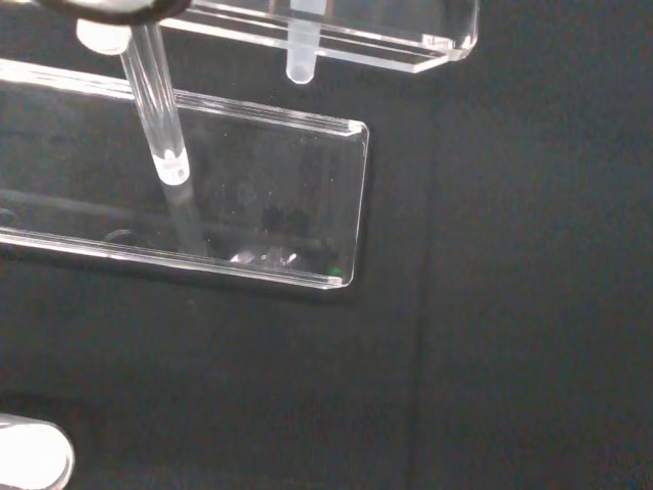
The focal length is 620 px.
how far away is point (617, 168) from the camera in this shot Roughly 0.369 m.
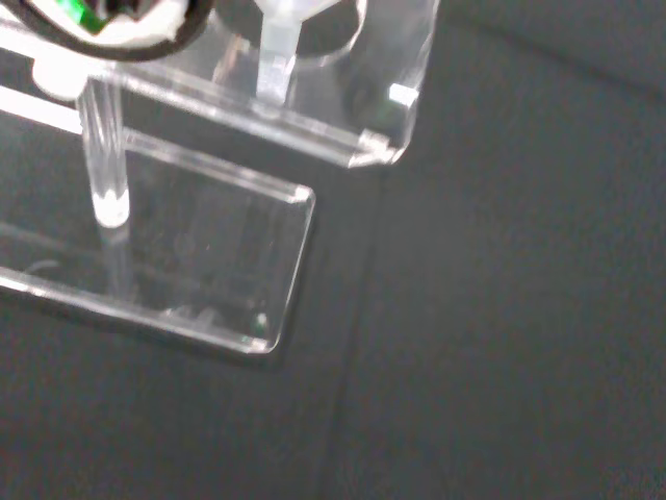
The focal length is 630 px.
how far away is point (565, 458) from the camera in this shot Roughly 0.358 m.
